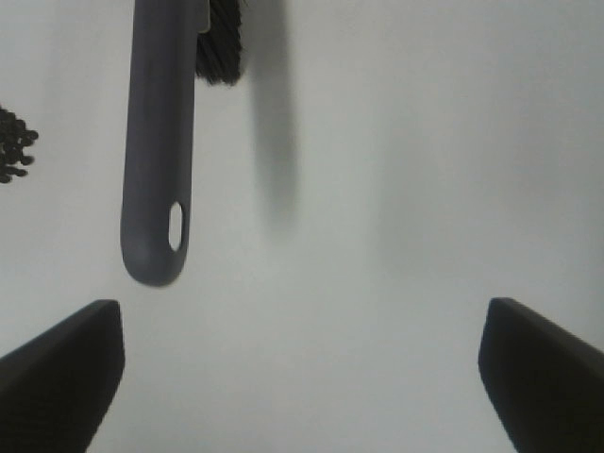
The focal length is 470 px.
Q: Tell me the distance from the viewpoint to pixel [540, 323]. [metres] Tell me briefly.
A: It's 0.103 m away.
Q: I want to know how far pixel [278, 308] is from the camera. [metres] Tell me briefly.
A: It's roughly 0.354 m from the lens.
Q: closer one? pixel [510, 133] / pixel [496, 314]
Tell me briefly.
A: Pixel [496, 314].
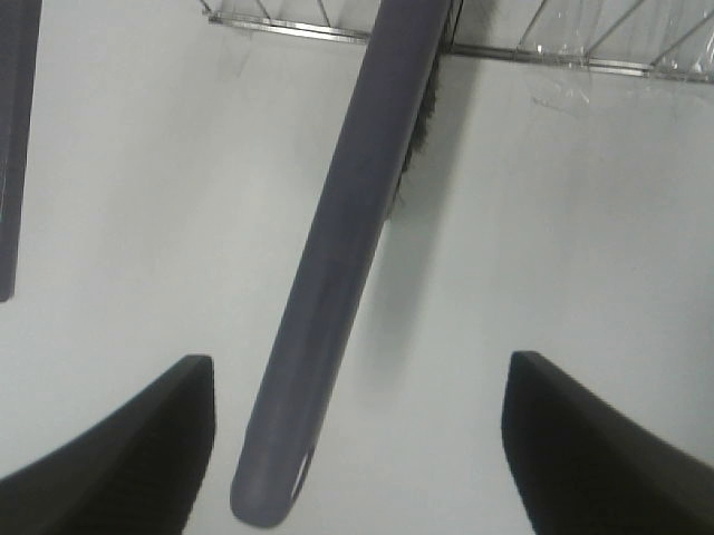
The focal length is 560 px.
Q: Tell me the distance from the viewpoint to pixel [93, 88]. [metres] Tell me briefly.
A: It's 0.360 m away.
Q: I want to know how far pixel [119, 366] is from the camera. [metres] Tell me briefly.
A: It's roughly 0.369 m from the lens.
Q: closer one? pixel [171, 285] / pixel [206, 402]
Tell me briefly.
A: Pixel [206, 402].
